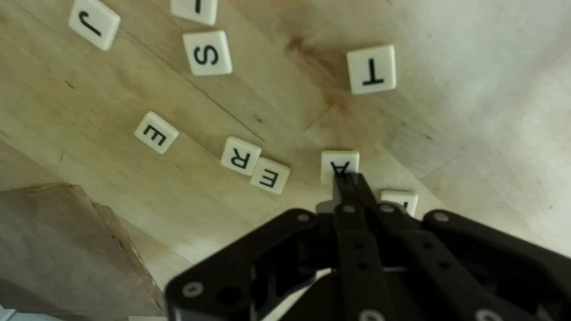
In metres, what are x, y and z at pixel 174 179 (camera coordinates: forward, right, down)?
(0.197, -0.068, 0.011)

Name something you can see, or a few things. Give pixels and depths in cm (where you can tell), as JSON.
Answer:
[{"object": "half-hidden tile", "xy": [401, 199]}, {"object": "letter-A tile", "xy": [339, 164], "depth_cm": 16.9}]

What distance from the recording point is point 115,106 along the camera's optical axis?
0.174 meters

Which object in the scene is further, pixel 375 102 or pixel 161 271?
pixel 161 271

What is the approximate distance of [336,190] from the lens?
153 mm

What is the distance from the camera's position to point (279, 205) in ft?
0.640

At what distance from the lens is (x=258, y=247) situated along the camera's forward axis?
0.102 m

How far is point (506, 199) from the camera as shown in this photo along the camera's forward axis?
166 mm

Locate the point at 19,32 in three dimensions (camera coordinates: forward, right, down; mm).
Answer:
(160, -131, -63)

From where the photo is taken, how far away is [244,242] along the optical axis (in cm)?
10.5

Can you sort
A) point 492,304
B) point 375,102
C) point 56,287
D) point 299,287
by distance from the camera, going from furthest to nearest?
point 56,287
point 375,102
point 299,287
point 492,304

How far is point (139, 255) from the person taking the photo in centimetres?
24.7

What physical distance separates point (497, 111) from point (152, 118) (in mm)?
164

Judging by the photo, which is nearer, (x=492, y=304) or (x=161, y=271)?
(x=492, y=304)

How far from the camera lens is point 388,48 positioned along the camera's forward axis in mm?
133

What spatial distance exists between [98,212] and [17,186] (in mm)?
59

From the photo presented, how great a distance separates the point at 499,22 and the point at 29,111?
23.7cm

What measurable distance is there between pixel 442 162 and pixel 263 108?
9.2cm
